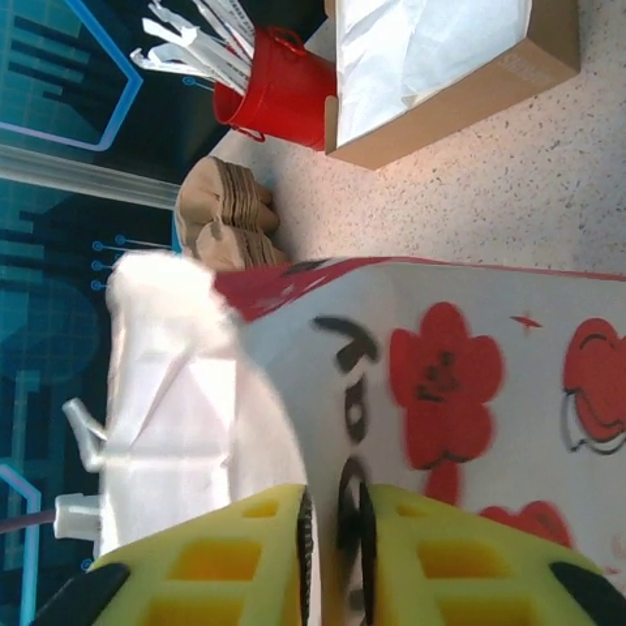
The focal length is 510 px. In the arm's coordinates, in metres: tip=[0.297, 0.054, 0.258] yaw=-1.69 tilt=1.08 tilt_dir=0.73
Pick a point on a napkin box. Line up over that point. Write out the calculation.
Napkin box: at (544, 59)
Spot straight below the gripper: right of the picture
Gap right in the picture ≈ -0.074 m
Gap up in the picture ≈ 0.227 m
Picture right, in the arm's axes = (cos(yaw), sin(yaw)) = (cos(-1.69), sin(-1.69)) = (-0.119, -0.993)
Picture up, in the arm's axes = (-sin(yaw), cos(yaw)) = (0.993, -0.119)
Move = gap right × picture right + gap up × picture up = -0.074 × (-0.119, -0.993) + 0.227 × (0.993, -0.119) = (0.234, 0.046) m
New position = tip + move = (0.297, 0.054) + (0.234, 0.046) = (0.531, 0.100) m
Length of the move = √(0.234² + 0.046²) = 0.238 m
Already lined up (within 0.02 m)? 0.238 ≥ 0.02, so no
